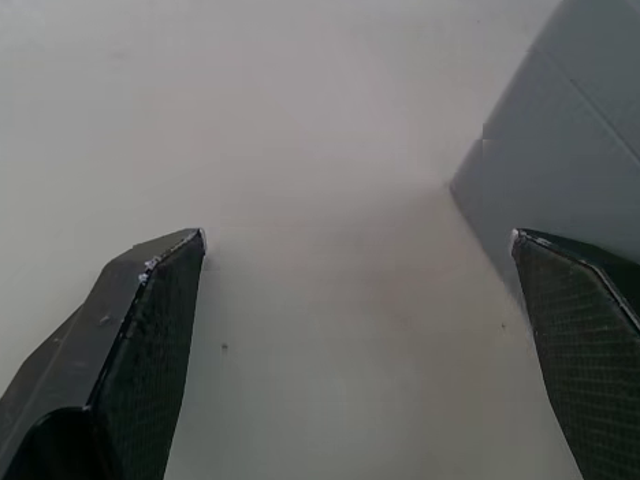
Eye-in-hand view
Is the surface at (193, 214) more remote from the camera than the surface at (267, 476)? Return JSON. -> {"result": true}
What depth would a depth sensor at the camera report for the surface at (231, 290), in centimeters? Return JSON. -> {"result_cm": 10.2}
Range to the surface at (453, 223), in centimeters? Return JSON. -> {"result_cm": 11.9}
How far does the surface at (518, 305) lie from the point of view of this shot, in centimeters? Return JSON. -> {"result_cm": 11.0}
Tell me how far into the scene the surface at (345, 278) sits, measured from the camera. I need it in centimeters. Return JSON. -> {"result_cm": 10.8}
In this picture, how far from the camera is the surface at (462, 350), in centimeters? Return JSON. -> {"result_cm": 10.4}
